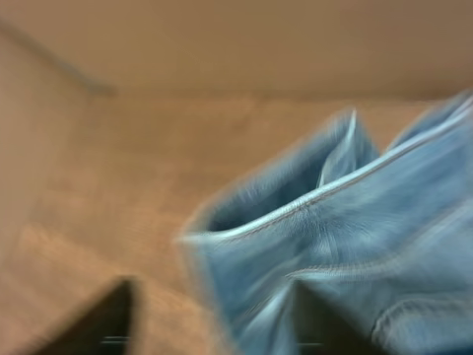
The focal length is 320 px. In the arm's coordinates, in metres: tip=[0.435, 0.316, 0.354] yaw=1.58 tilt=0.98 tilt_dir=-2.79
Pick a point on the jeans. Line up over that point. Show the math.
Jeans: at (394, 228)
Spot straight below the gripper: (346, 327)
Offset right in the image ≈ 0.074 m
Offset up in the image ≈ 0.102 m
Image right, in the arm's axes = (cos(yaw), sin(yaw)) = (cos(1.58), sin(1.58)) = (-0.009, 1.000)
Image up, in the arm's axes = (-sin(yaw), cos(yaw)) = (-1.000, -0.009)
Move = offset right · image right + offset up · image up = 0.074 · (-0.009, 1.000) + 0.102 · (-1.000, -0.009) = (-0.103, 0.073) m
Target = tip + move = (0.435, 0.316) + (-0.103, 0.073) = (0.332, 0.389) m
Length of the move = √((-0.103)² + 0.073²) = 0.126 m
Lined up to begin with (within 0.02 m)? 0.126 ≥ 0.02, so no
